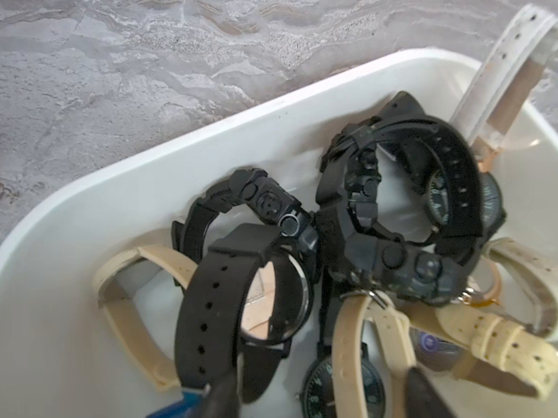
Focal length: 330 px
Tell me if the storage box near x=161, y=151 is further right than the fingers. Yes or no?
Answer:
no
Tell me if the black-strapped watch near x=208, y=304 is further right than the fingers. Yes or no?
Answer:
no
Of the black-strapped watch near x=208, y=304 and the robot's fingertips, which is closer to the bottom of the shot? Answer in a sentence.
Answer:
The robot's fingertips are closer to the bottom edge than the black-strapped watch near x=208, y=304.
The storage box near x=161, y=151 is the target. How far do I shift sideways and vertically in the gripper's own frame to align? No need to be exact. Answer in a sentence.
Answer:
Aligning the claw with the storage box near x=161, y=151 in gripper coordinates takes 7 centimeters left and 4 centimeters up.
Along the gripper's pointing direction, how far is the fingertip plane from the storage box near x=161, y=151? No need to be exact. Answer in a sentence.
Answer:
Ignoring sideways offset, the storage box near x=161, y=151 is ahead of the fingertips along the gripper's axis by 7 centimeters.
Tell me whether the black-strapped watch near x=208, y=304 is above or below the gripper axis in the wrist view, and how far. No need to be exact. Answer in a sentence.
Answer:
In tool coordinates, the vertical delta from the gripper's pointing axis to the black-strapped watch near x=208, y=304 is 1 centimeter up.
